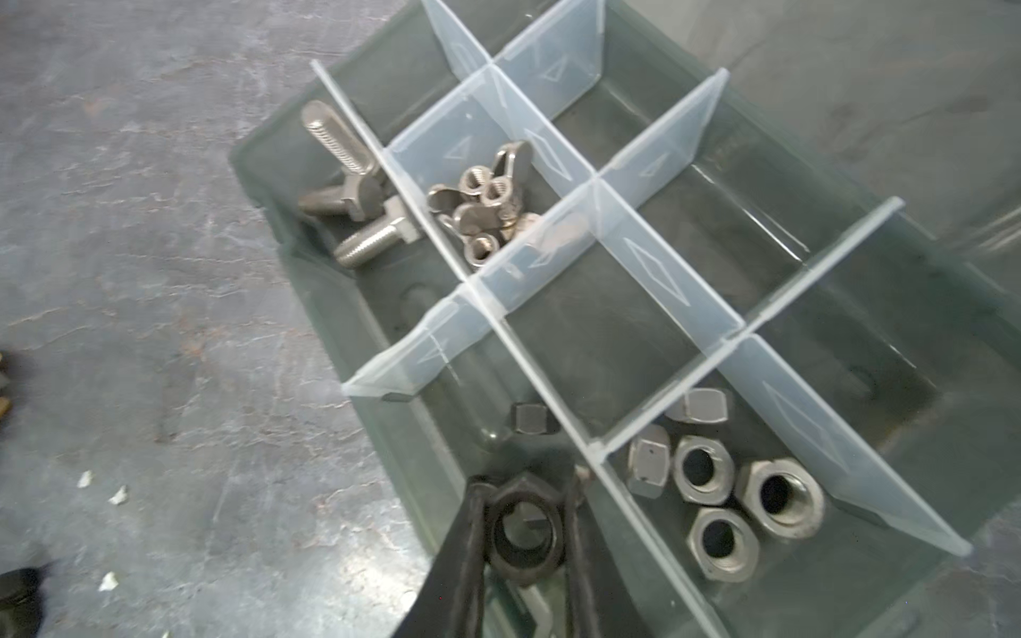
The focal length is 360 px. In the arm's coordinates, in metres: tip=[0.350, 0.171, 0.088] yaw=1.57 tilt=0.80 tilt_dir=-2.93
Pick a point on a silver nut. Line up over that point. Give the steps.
Silver nut: at (778, 490)
Where the gripper would land: (519, 516)
Error right in the picture ≈ 0.089 m
Error up in the picture ≈ 0.002 m
Picture right, in the arm's axes = (cos(yaw), sin(yaw)) = (cos(1.57), sin(1.57)) = (0.001, 1.000)
Picture up, in the arm's axes = (-sin(yaw), cos(yaw)) = (-1.000, 0.001)
Move = error right × picture right + error up × picture up = 0.089 × (0.001, 1.000) + 0.002 × (-1.000, 0.001) = (-0.002, 0.089) m
New position = tip + move = (0.350, 0.171) + (-0.002, 0.089) = (0.348, 0.260) m
Distance to move = √((-0.002)² + 0.089²) = 0.089 m
Lined up before the move (within 0.02 m)? 0.089 ≥ 0.02, so no
